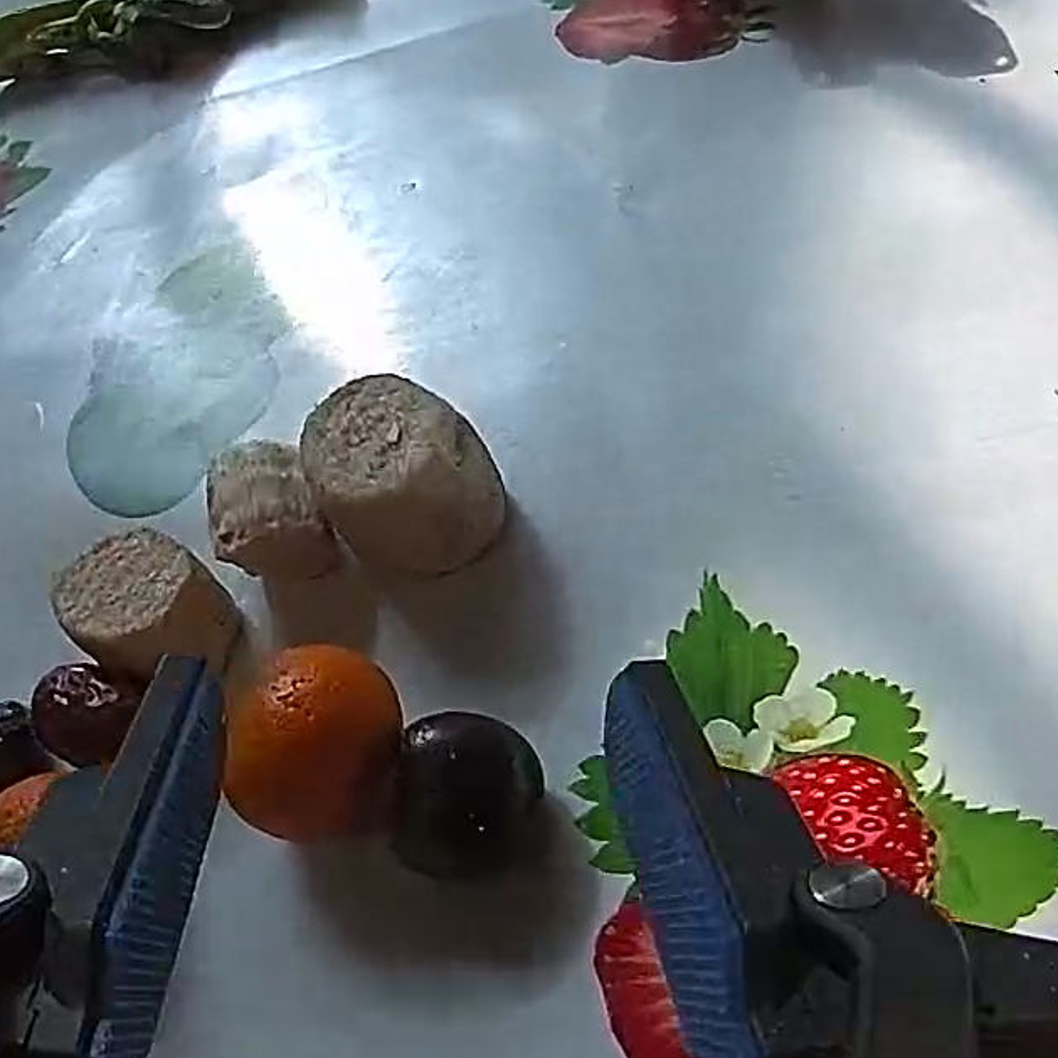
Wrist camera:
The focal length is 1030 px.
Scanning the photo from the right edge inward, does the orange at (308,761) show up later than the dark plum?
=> yes
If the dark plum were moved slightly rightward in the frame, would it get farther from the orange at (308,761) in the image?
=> yes
